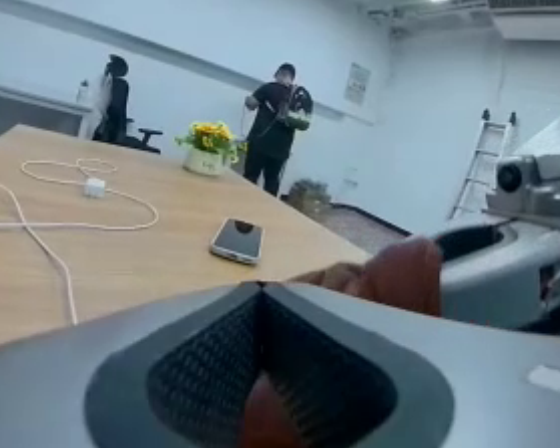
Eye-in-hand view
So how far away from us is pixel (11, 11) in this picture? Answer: 166.2 cm.
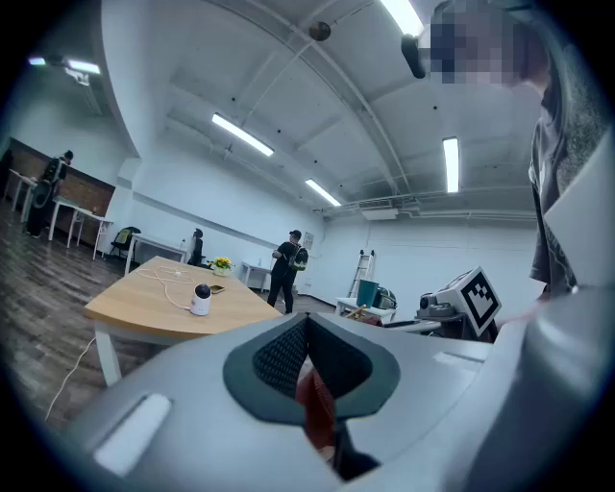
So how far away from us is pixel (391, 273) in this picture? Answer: 334.3 cm.
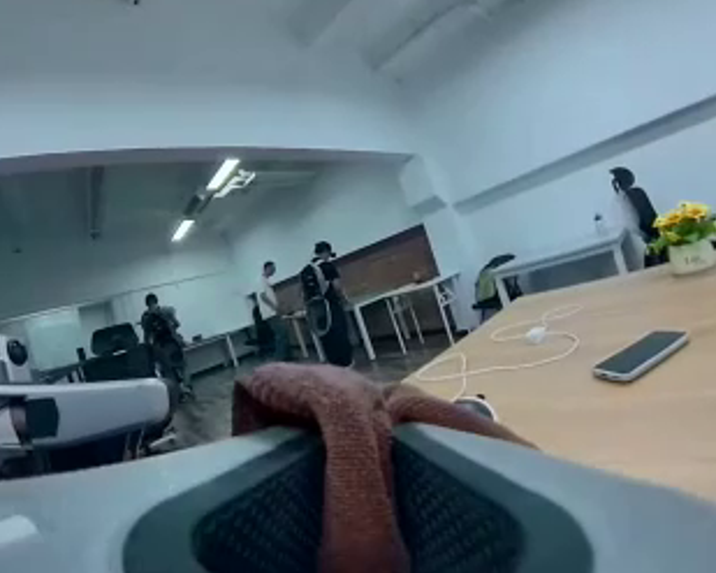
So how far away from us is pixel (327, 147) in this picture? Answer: 272.5 cm.
